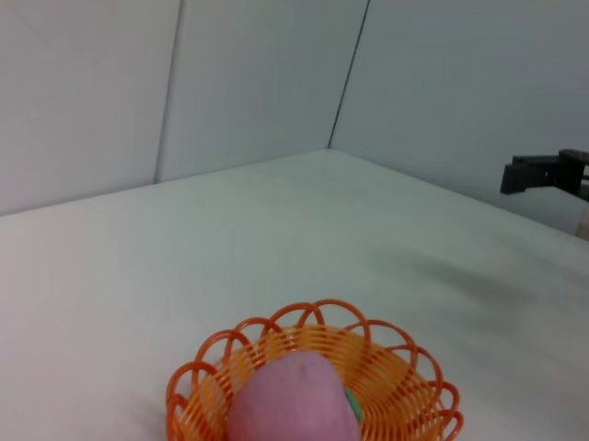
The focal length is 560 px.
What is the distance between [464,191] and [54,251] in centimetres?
57.7

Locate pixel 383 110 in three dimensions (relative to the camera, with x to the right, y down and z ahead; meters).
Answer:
(0.139, -0.165, 0.820)

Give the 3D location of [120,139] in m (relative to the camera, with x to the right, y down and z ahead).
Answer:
(-0.148, -0.074, 0.497)

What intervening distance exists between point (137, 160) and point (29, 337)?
247 mm

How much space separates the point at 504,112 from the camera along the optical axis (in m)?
0.75

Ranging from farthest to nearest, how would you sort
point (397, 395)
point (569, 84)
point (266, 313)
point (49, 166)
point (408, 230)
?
point (569, 84), point (408, 230), point (49, 166), point (266, 313), point (397, 395)

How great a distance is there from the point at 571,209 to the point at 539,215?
1.51 inches

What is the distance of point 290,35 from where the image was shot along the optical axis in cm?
65.5

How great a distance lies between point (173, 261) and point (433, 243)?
29.2 cm

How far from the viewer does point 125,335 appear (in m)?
0.33

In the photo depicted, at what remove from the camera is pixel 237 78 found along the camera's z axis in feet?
1.97

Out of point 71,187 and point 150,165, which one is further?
point 150,165

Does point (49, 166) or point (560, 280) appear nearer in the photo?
point (49, 166)

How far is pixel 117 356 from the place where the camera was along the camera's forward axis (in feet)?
1.03

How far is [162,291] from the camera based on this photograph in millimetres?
384

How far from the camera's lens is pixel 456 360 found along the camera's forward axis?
1.282ft

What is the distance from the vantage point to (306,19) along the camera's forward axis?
2.192ft

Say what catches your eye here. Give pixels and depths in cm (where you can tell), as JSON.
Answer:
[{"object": "peach", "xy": [290, 400]}, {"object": "basket", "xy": [405, 387], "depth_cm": 31.0}]
